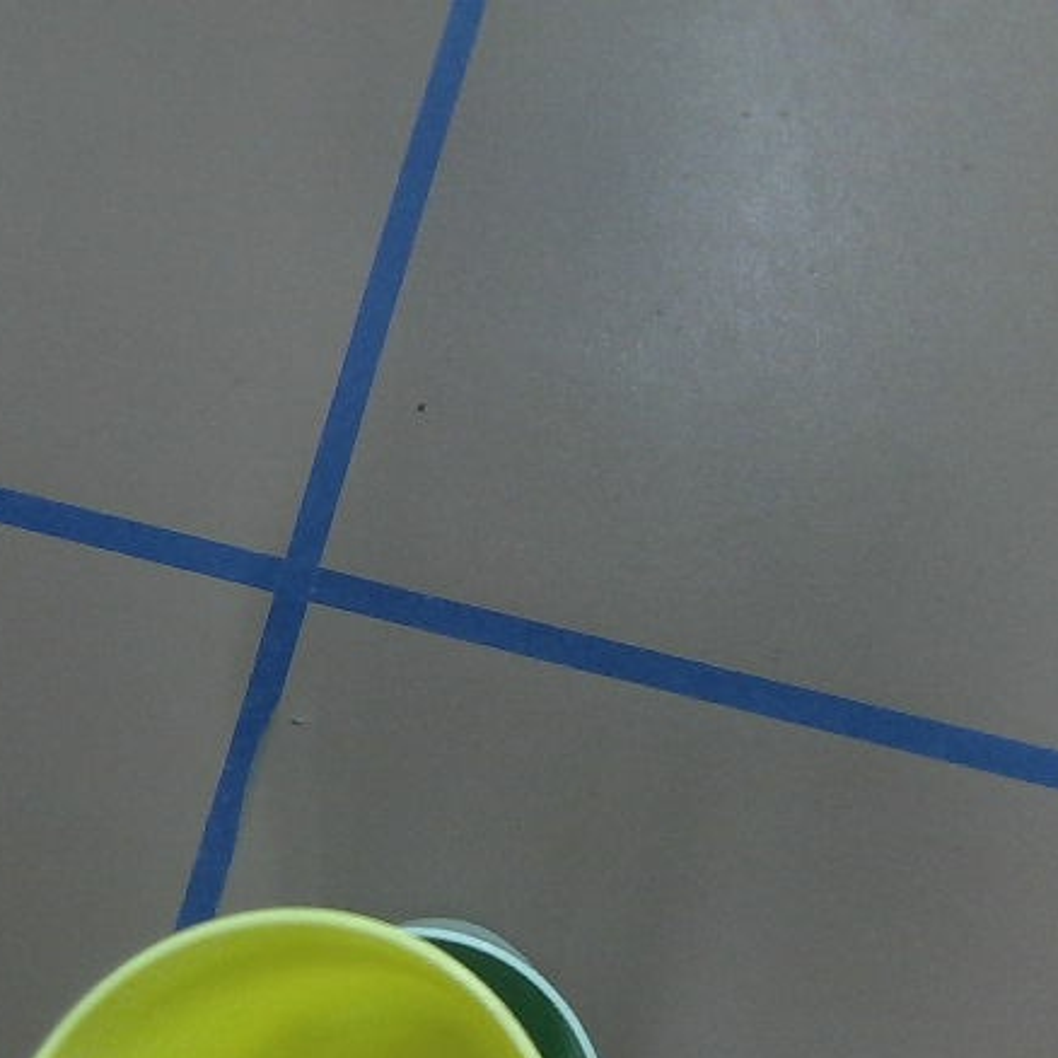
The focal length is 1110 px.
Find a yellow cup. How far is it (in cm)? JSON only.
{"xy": [269, 1032], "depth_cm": 20.5}
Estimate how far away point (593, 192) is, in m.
0.330
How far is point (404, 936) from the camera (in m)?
0.182
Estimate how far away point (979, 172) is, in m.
0.326
